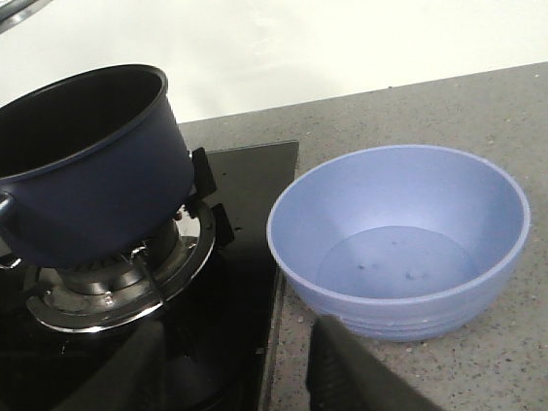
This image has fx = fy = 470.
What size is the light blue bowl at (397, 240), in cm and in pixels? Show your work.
Actual size ≈ 13.4 cm
Opposite edges: (268, 242), (523, 242)
Size in pixels = 523 - 268 = 255 px
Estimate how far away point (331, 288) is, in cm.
33.7
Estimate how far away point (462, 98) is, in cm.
50.5
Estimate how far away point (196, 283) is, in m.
0.382
